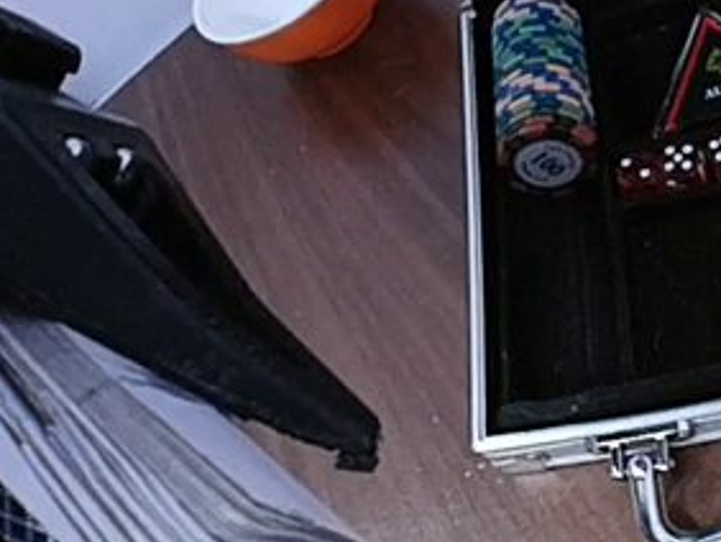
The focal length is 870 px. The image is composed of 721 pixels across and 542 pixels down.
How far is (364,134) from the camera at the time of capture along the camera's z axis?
0.427 m

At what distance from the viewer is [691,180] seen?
299 millimetres

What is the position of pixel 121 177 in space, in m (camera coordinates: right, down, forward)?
(-0.042, -0.016, 0.149)

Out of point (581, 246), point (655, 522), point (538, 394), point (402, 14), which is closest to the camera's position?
point (655, 522)

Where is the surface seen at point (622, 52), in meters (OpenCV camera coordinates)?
(0.112, -0.092, 0.350)

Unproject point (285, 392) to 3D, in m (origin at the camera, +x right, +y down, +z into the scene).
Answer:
(-0.011, 0.018, 0.125)

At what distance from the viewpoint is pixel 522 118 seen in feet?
1.057

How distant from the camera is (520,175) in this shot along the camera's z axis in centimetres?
33.4

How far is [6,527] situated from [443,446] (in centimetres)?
22.3

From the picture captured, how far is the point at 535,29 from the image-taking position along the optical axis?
34.2 centimetres

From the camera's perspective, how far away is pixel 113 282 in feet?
0.370

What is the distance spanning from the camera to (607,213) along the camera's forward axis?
1.029 feet

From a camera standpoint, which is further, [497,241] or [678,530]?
[497,241]

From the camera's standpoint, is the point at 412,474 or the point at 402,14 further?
the point at 402,14

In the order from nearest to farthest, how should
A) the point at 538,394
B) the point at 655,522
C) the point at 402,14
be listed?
the point at 655,522, the point at 538,394, the point at 402,14

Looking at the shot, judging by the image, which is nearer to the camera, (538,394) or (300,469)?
(538,394)

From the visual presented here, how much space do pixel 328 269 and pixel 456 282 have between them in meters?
0.067

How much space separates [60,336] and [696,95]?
28.4 cm

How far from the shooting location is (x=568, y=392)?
28.6 cm

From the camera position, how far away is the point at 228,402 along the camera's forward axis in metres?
0.122

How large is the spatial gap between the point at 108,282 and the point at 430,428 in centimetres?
23.6

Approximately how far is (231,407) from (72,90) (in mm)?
569

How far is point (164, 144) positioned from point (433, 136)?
187mm
